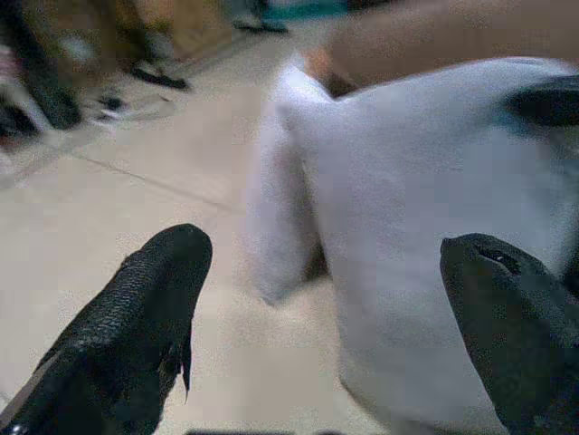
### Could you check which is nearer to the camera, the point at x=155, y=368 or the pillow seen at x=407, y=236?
the point at x=155, y=368

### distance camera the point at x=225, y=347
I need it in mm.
~658 mm

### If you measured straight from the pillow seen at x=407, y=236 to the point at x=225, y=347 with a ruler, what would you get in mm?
~429 mm

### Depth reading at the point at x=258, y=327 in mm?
~678 mm

